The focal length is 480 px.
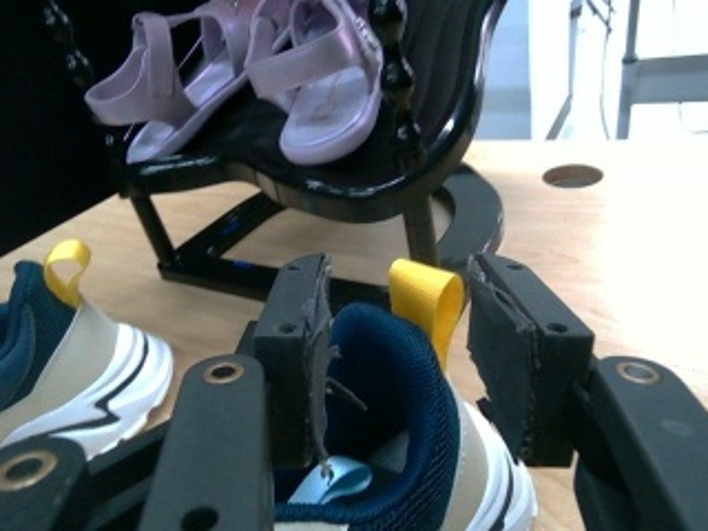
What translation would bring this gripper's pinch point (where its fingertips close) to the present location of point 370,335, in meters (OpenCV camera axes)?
(-0.005, 0.016, 0.040)

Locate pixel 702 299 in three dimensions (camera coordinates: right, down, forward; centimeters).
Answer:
(19.7, 1.9, 26.8)

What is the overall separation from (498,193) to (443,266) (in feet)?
0.437

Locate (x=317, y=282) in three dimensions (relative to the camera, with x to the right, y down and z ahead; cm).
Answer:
(-0.7, 0.3, 9.4)

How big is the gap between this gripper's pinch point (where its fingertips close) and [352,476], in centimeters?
8.4

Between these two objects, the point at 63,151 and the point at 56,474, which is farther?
the point at 63,151

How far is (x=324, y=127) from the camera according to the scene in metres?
0.246

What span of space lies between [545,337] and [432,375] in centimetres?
6.9

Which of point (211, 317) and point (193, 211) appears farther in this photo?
point (193, 211)

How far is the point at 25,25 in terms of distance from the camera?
1.034m

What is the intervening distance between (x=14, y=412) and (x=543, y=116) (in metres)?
1.929

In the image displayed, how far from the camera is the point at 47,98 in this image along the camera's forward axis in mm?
1079

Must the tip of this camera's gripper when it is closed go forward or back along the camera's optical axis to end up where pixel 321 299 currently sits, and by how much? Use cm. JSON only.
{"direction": "back", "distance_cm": 2.1}

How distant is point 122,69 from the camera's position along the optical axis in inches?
13.12

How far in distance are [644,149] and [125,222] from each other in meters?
0.542

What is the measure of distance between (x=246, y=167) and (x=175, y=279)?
15.7 centimetres

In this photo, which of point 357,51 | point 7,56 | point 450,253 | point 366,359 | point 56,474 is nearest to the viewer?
point 56,474

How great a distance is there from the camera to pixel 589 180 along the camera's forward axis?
40.9 centimetres

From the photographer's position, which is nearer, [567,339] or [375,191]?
[567,339]

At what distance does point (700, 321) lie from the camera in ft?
0.838

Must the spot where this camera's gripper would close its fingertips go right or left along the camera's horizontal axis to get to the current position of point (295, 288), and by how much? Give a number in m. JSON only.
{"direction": "left", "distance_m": 0.021}

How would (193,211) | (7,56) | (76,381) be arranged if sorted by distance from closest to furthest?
(76,381)
(193,211)
(7,56)

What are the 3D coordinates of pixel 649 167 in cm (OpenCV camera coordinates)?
(25.3, -8.4, 40.7)

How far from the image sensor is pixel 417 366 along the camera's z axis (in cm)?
13.8

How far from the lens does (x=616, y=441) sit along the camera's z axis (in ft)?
0.198

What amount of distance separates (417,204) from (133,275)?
11.88 inches

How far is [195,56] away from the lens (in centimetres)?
41.5
